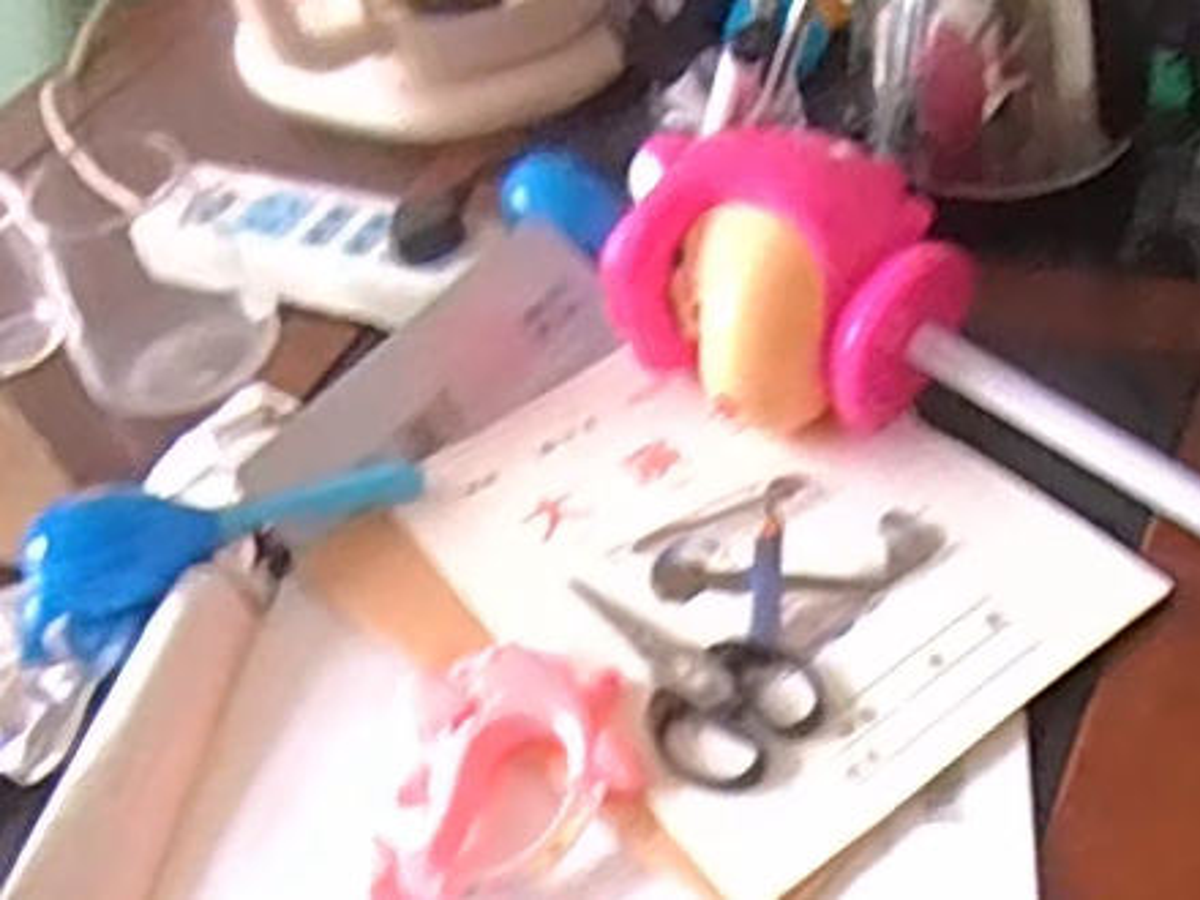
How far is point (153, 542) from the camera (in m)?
0.594
